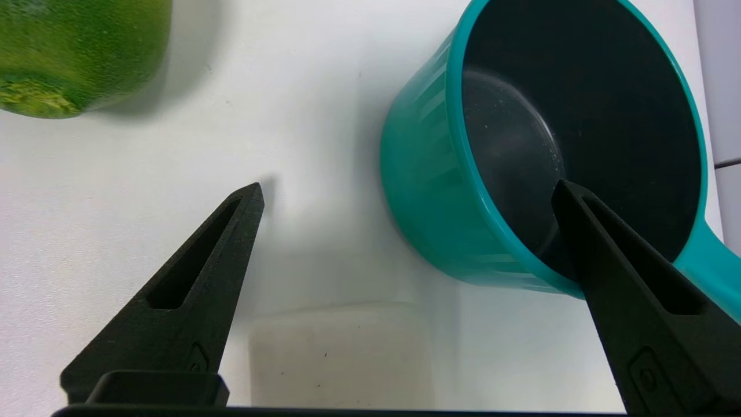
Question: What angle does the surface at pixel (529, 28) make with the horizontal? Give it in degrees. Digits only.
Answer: 74

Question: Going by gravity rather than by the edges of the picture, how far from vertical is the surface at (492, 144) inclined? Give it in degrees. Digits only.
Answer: 89

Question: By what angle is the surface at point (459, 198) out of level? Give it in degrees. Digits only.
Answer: 85

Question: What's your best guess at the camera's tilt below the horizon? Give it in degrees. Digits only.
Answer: 67

